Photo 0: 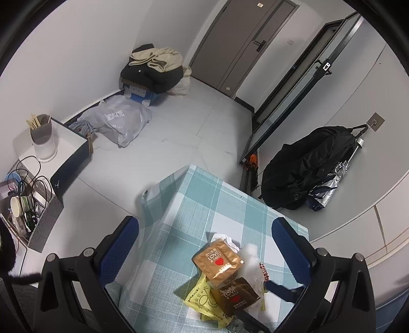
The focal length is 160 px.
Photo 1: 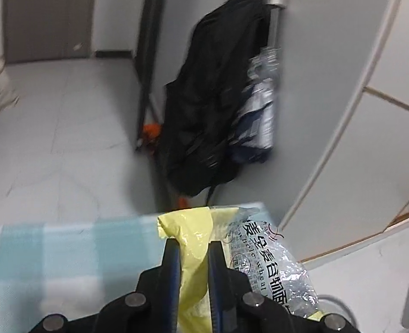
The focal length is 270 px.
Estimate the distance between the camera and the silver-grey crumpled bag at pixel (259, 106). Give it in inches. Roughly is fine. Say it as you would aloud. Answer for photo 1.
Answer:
Eighteen inches
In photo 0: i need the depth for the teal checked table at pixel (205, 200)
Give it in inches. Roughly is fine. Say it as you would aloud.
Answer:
Thirteen inches
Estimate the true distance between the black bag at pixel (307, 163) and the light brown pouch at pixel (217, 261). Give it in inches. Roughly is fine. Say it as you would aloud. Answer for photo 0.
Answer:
Eighteen inches
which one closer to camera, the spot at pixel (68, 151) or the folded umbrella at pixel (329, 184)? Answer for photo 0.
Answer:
The folded umbrella at pixel (329, 184)
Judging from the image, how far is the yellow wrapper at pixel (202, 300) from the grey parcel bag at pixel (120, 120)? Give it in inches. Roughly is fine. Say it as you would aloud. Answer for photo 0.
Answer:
Thirty-four inches
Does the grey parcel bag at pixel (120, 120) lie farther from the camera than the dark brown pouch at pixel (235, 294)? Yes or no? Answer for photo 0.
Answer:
Yes
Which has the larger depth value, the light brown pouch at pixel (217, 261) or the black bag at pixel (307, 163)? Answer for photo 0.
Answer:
The black bag
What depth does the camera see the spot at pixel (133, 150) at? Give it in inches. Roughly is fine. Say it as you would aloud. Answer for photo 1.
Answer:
Forty-seven inches
